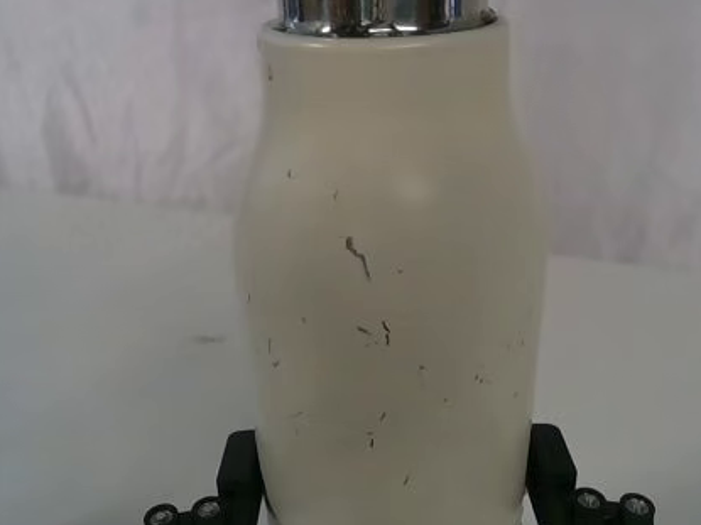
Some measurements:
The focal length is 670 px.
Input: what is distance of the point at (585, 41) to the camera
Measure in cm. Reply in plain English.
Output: The camera is 45.5 centimeters from the point at (585, 41).
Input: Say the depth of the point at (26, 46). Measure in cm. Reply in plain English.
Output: That's 64.0 centimeters.
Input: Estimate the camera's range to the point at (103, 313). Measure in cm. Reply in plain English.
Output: 43.4 centimeters or so.
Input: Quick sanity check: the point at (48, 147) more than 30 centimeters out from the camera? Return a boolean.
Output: True
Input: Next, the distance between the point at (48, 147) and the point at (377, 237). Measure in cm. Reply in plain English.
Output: Around 66.1 centimeters, point to point.
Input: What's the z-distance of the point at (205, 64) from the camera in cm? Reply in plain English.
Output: Maybe 57.9 centimeters.
